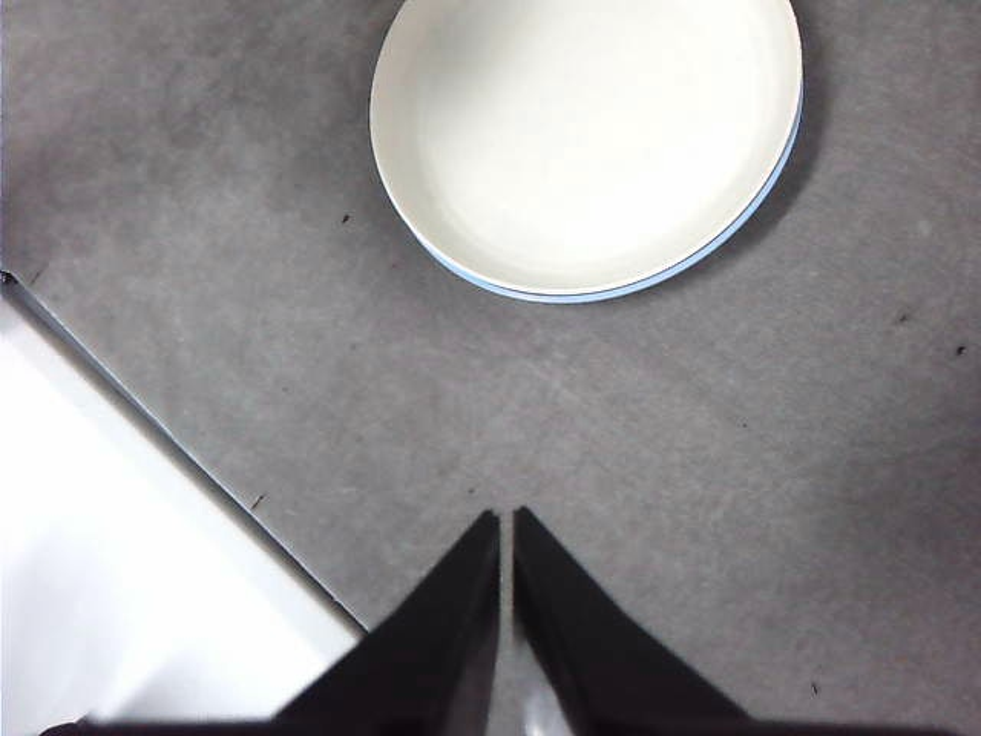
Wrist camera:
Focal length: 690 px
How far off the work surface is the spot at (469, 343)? It's 0.0 centimeters up.
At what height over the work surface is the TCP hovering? The tips are 19.3 centimeters up.
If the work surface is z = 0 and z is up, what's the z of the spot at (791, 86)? Its height is 2.8 centimeters.
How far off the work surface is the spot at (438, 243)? Its height is 2.3 centimeters.
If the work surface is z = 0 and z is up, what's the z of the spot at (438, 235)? Its height is 2.1 centimeters.
